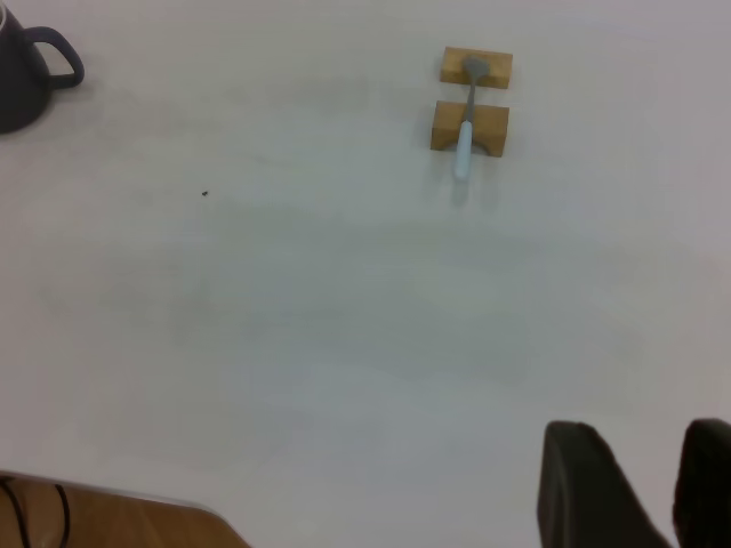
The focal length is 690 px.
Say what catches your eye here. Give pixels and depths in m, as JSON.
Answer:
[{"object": "spoon", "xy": [466, 126], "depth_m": 0.565}]

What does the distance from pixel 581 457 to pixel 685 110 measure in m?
0.60

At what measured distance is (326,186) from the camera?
586mm

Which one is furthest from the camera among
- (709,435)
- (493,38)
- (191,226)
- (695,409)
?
(493,38)

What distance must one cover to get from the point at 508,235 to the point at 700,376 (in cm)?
17.2

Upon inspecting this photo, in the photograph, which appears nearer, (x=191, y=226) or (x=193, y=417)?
(x=193, y=417)

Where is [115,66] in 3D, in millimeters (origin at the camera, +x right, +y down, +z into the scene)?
(-227, -200, 654)

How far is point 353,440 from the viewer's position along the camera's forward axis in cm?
48.1

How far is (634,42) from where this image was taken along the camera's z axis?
0.66 metres

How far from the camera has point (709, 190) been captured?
1.902 ft

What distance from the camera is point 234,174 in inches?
23.33

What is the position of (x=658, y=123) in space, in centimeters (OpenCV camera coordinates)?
(26.2, -13.7, 61.4)

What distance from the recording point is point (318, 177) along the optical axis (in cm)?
59.0

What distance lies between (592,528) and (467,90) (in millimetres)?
591

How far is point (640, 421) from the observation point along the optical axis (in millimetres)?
485

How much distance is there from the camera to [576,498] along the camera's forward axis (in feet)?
0.31

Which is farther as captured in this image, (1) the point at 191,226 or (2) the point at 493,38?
(2) the point at 493,38

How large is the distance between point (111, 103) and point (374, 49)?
247 mm
